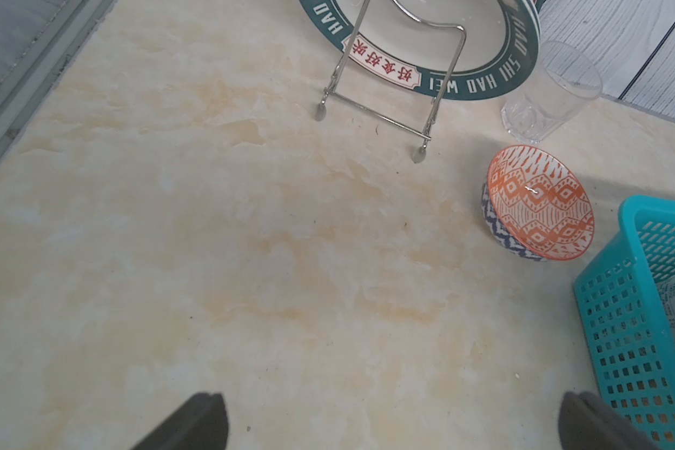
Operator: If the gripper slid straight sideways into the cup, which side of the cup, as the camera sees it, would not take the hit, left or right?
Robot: Right
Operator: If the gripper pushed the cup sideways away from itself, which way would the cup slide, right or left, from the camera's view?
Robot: Right
